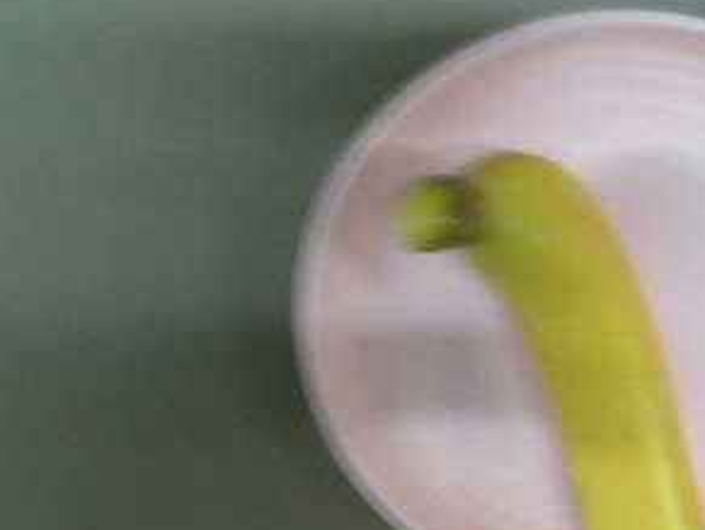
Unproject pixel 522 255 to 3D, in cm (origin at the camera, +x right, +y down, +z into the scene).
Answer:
(4.7, -0.3, 25.6)

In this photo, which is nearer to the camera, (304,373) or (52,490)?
(304,373)

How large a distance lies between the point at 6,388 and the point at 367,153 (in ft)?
0.594

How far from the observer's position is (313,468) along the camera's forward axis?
35.5 centimetres

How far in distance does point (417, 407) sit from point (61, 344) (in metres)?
0.140

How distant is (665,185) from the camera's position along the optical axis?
288 mm

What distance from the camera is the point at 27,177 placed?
351mm

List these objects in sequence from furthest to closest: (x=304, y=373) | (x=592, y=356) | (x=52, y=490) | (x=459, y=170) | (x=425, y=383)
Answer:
(x=52, y=490)
(x=304, y=373)
(x=425, y=383)
(x=459, y=170)
(x=592, y=356)

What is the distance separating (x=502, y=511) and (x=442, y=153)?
0.129 metres

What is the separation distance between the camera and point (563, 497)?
0.322 metres

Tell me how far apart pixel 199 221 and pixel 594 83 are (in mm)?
144

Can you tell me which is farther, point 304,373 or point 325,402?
point 304,373

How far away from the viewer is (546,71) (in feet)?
0.931

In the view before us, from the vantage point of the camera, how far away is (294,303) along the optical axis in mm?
339

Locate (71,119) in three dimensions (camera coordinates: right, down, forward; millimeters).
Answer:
(-96, -50, 340)

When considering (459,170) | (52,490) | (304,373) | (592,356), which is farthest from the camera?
(52,490)

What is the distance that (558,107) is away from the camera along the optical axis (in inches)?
11.36

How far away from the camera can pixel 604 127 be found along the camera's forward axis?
0.944ft

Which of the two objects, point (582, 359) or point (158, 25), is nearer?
point (582, 359)

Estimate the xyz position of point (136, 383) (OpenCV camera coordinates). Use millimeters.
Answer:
(-81, 46, 364)

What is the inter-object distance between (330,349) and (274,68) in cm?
9.5

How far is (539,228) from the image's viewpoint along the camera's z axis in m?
0.255

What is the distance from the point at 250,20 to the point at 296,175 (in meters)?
0.052
